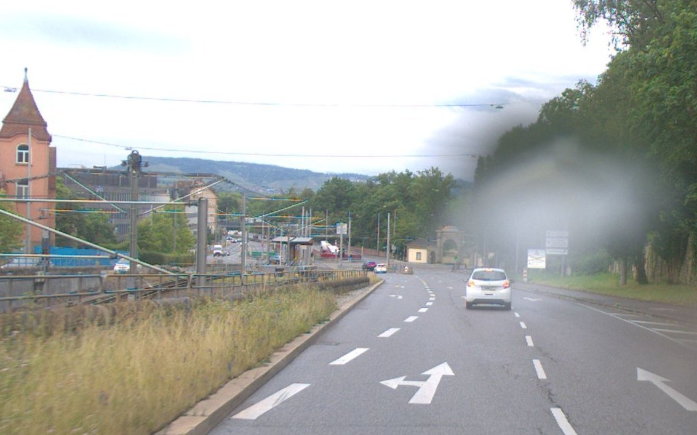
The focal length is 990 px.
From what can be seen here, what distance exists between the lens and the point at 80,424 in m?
7.32

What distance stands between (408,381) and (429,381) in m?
0.34

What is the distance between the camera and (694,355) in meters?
18.2

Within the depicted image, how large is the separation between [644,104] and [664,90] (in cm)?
102

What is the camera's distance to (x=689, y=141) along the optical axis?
36219mm

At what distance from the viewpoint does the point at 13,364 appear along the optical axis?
30.3ft

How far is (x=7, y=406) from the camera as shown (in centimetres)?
707

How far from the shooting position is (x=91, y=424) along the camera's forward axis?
7.61m

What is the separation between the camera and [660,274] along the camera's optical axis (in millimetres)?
58850

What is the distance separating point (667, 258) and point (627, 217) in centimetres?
314

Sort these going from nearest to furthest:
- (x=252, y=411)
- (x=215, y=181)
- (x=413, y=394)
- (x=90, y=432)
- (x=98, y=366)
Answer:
1. (x=90, y=432)
2. (x=98, y=366)
3. (x=252, y=411)
4. (x=413, y=394)
5. (x=215, y=181)

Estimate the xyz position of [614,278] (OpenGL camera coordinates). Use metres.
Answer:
(18.29, -3.99, -66.80)

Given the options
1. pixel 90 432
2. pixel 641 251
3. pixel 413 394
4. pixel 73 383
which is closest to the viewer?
pixel 90 432

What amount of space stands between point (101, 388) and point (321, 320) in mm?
15478

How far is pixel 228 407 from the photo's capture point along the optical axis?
1047 cm

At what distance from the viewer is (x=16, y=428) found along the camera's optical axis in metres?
6.47

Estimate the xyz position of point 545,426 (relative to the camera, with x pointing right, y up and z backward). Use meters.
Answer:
(1.97, -1.99, -9.71)

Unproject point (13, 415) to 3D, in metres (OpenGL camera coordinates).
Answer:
(-2.41, -1.37, -7.42)

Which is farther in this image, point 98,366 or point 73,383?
point 98,366

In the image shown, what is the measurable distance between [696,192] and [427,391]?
90.4ft

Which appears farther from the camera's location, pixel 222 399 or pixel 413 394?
pixel 413 394

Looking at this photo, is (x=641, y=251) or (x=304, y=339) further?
(x=641, y=251)

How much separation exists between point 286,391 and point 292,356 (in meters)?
3.52
